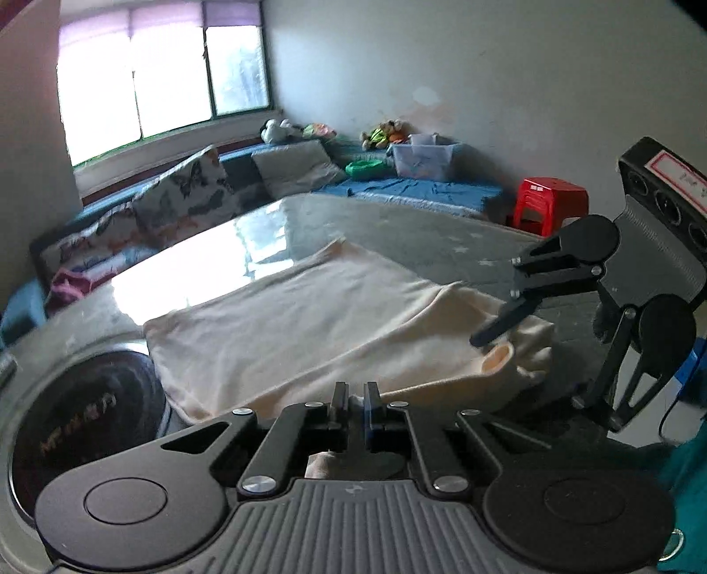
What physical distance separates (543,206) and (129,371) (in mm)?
1593

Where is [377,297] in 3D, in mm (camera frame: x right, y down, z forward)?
(22, -15, 323)

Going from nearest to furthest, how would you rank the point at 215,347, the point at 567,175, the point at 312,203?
the point at 215,347
the point at 312,203
the point at 567,175

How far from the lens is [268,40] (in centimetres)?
221.7

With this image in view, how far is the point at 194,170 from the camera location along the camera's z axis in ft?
5.251

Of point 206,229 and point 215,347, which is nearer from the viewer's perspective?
point 215,347

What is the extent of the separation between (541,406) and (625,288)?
0.099m

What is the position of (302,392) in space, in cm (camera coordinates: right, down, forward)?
(-3.4, 5.2, 20.5)

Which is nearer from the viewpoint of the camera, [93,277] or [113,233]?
[93,277]

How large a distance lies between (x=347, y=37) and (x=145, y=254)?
210.7 centimetres

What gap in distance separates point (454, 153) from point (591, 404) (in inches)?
80.10

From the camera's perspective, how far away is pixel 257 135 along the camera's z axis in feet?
7.732

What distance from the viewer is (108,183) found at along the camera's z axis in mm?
1620

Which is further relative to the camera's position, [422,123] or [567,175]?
[422,123]

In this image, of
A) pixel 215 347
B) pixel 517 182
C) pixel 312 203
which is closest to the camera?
pixel 215 347

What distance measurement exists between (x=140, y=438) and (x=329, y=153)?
100.38 inches

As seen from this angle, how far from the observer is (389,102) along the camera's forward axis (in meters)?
2.027

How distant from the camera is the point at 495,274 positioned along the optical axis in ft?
1.156

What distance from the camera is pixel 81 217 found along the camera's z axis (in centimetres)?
122.6

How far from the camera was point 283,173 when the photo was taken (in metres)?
2.034

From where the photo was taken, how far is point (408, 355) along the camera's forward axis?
0.234 m

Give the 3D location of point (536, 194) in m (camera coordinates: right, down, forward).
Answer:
(0.851, -0.552, 1.305)

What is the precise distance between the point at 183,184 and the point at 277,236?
4.866 feet
